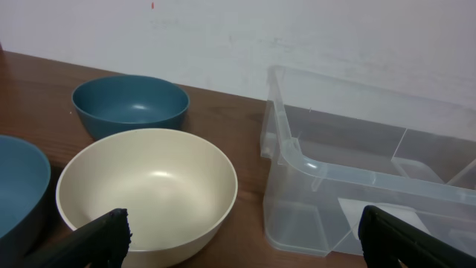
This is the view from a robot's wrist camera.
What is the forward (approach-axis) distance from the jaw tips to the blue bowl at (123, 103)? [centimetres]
Approximately 34.1 cm.
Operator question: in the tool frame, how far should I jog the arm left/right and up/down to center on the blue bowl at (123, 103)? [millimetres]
Left 209 mm and down 67 mm.
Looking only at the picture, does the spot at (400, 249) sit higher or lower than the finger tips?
Lower.
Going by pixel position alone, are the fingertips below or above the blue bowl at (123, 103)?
Below.
